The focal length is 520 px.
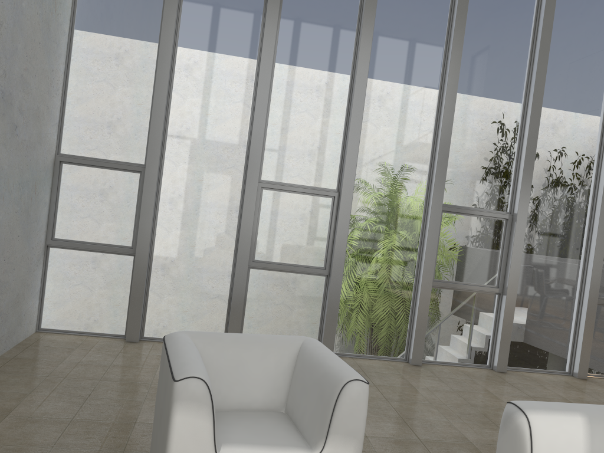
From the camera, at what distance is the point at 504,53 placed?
531 centimetres

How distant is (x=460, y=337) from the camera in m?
5.37

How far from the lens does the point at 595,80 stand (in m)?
5.46

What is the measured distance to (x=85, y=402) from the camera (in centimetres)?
332

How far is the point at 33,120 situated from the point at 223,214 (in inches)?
69.7

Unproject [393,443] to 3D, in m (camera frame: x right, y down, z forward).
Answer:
(0.57, 1.36, 3.27)

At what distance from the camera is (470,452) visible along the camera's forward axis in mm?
3278

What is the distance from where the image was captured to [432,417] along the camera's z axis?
3.80 meters

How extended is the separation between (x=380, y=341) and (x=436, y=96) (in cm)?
251

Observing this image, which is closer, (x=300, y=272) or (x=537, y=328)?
(x=300, y=272)

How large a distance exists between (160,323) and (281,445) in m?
3.00

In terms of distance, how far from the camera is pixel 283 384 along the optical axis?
103 inches

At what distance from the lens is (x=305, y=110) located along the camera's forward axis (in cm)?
504

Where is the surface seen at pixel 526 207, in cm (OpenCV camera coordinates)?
(227, -19, 529)

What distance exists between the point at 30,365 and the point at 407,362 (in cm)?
339

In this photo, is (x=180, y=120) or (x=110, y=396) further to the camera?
(x=180, y=120)

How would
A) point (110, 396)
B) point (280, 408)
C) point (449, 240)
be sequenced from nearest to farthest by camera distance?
1. point (280, 408)
2. point (110, 396)
3. point (449, 240)

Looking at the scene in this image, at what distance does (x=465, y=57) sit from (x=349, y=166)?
1.64m

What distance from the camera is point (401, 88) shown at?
203 inches

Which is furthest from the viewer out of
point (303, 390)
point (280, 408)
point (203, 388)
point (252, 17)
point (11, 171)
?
point (252, 17)

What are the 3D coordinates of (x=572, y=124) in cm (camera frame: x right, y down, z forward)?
(282, -107, 545)

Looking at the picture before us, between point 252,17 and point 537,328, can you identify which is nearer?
point 252,17

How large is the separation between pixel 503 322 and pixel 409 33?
305 centimetres
